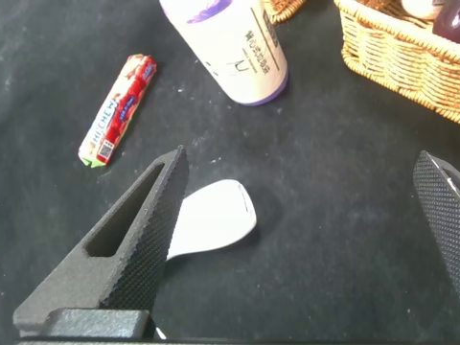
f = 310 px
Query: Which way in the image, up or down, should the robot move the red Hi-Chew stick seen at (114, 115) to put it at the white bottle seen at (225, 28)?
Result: up
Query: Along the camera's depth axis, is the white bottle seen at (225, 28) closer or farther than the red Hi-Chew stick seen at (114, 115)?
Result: closer
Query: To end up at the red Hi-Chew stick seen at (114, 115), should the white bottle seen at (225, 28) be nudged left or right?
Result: left
